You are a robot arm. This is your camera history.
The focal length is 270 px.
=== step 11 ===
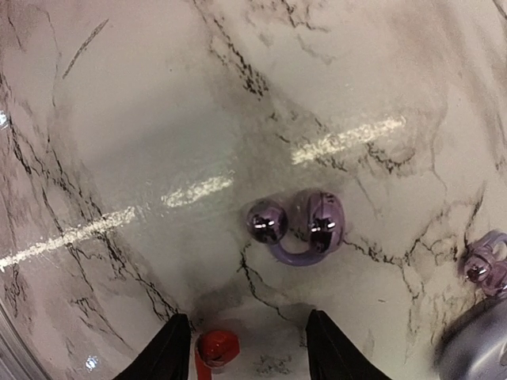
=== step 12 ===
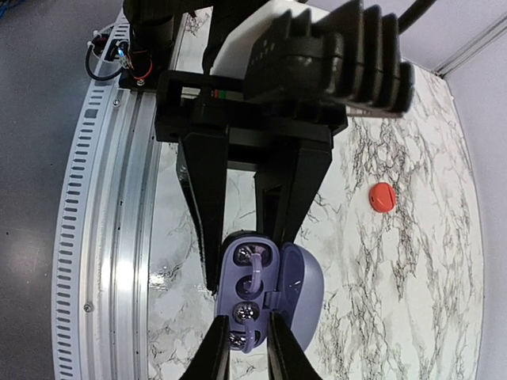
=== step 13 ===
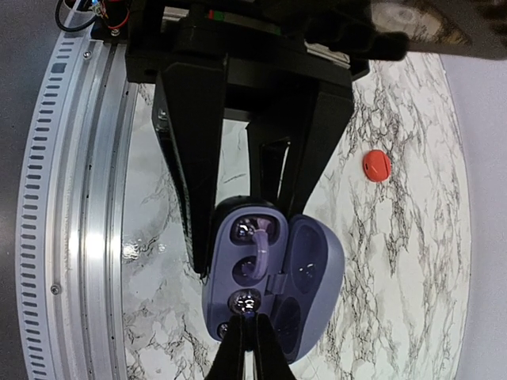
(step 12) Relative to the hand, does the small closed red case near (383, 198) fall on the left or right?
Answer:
right
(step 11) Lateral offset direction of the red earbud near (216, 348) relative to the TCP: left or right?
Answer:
left
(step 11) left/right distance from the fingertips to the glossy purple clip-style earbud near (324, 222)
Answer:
right 2.0 cm
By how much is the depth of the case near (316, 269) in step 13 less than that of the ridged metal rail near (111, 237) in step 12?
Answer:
21.3 cm
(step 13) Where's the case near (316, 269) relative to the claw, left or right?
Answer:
right
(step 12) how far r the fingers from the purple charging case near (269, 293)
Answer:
about 3.1 cm
